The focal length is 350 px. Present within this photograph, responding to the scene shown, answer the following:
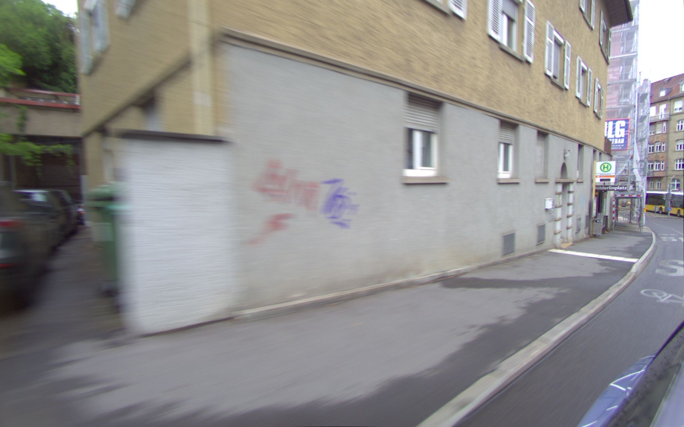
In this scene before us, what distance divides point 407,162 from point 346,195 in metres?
2.36

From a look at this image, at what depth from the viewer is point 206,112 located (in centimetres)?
408

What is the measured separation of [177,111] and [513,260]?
26.9 ft

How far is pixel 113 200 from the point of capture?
3474 millimetres

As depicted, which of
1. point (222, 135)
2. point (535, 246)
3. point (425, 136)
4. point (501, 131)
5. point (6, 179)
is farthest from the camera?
point (535, 246)

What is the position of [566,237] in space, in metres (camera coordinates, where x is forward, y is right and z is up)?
(13.33, 8.65, -1.03)

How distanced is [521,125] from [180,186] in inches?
349

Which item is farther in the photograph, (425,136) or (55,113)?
(55,113)

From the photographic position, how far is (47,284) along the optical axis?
551cm

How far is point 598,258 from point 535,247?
61.7 inches

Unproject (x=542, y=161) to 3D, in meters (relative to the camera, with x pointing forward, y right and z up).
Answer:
(11.03, 6.40, 1.43)

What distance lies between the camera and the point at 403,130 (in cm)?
581

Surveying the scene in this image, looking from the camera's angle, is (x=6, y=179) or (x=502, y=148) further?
(x=502, y=148)

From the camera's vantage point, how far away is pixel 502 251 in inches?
344

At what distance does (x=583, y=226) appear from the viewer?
1492 cm

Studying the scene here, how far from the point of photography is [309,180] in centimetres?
455

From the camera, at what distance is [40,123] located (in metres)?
17.6

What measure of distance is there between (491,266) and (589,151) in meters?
11.3

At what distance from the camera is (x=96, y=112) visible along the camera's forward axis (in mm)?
9210

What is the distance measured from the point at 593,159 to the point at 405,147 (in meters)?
14.2

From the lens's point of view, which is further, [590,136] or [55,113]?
[55,113]

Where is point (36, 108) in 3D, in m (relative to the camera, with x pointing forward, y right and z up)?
(17.45, -14.83, 4.81)

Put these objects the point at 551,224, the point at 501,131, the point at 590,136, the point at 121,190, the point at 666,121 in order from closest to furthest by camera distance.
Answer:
the point at 121,190 < the point at 501,131 < the point at 551,224 < the point at 590,136 < the point at 666,121
